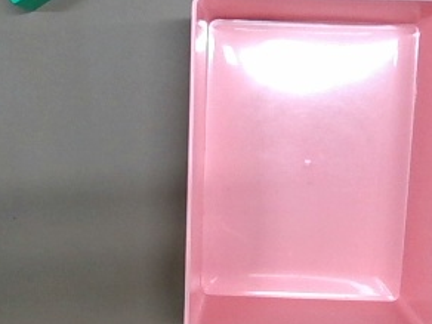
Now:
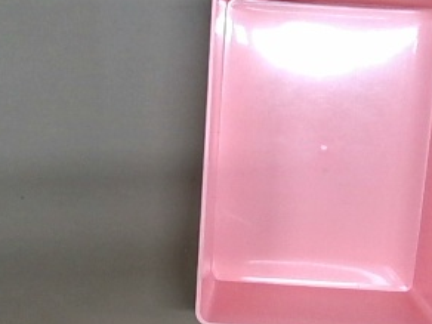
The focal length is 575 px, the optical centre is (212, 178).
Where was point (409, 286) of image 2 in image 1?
[396, 295]
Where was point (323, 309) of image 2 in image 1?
[310, 321]
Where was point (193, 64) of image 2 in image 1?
[177, 84]
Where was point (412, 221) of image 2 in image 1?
[396, 231]
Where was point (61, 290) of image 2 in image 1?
[54, 308]
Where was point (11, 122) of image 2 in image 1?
[1, 144]
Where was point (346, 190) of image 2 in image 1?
[331, 202]
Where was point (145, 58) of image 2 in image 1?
[131, 79]
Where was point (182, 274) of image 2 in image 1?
[173, 289]
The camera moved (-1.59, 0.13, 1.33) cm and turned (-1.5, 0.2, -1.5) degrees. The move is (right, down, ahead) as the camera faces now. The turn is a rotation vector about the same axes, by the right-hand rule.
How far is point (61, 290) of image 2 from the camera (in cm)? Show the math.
Same point in image 1: (54, 308)
Lens distortion: small
Without the rotation = (54, 308) rotated by (1.5, -0.2, 1.5) degrees = (50, 288)
Disparity in x = 50 - 61 = -11 px
Pixels from centre = 50 - 212 = -162 px
Depth = (focal length * move right - pixels from centre * move ahead) / disparity = (575 * (-1.59) - (-162) * 1.33) / (-11) = (-914.25 - (-215.46)) / (-11) = -698.79 / (-11) = 63.5 cm
